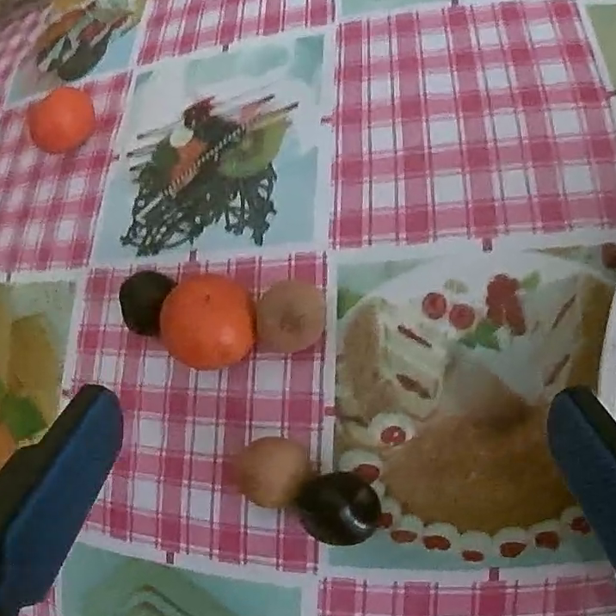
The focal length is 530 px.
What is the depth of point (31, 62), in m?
0.313
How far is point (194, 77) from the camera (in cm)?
26.0
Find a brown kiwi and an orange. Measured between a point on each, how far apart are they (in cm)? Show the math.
Brown kiwi: pixel (292, 304), depth ≈ 17.6 cm
Orange: pixel (206, 312), depth ≈ 17.6 cm
Offset across the image ≈ 3.0 cm
Depth offset = 17.6 - 17.6 = 0.0 cm
Distance = √(offset across the image² + depth offset²) = √(3.0² + 0.0²) = 3.0 cm
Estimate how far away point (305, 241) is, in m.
0.206
